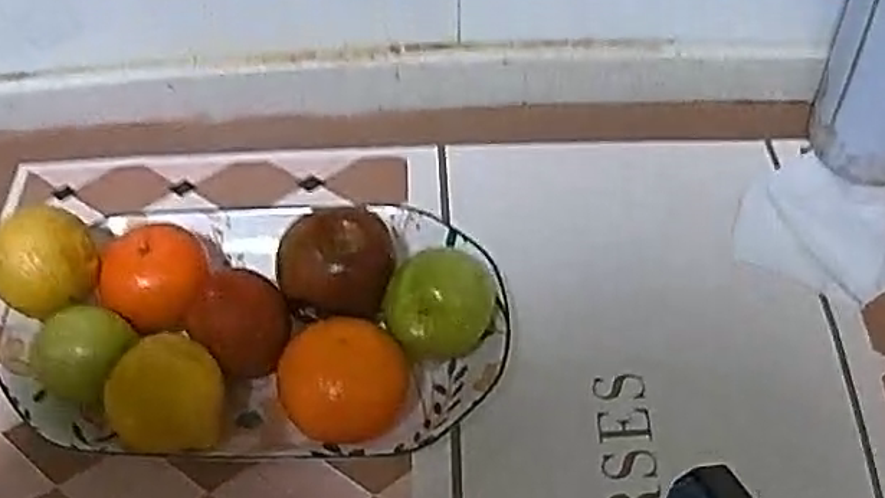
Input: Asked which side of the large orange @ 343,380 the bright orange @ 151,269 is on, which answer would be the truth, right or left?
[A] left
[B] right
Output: A
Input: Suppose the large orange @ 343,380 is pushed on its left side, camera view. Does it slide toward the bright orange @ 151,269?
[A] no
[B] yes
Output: A
